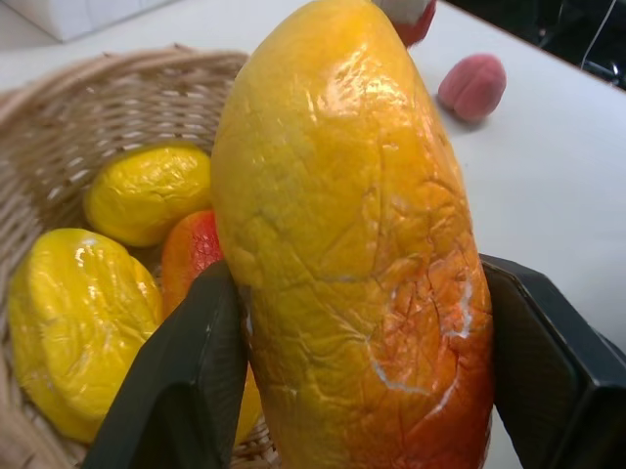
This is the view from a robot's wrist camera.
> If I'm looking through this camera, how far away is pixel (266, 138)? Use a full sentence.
Along the camera's viewing axis, pixel (266, 138) is 2.8 in out.
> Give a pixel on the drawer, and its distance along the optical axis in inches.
I'd need a view that shows the drawer, and this one doesn't.
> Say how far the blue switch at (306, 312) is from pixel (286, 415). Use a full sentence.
I don't see any blue switch in this image.
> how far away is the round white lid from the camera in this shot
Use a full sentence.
I don't see any round white lid in this image.
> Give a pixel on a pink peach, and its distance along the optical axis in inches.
(472, 86), 14.8 in
